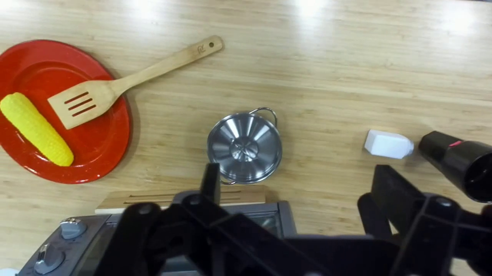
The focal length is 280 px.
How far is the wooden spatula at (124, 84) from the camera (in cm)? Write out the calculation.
Actual span ≈ 29.7 cm
Edge pixels: (57, 114), (221, 41)
Apparent span = √((221 - 57)² + (114 - 41)²) = 180 px
Depth = focal length · actual span / apparent span = 280 · 29.7 / 180 = 46.2 cm
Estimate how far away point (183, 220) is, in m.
0.111
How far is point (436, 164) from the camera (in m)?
0.433
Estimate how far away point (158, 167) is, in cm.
53.1
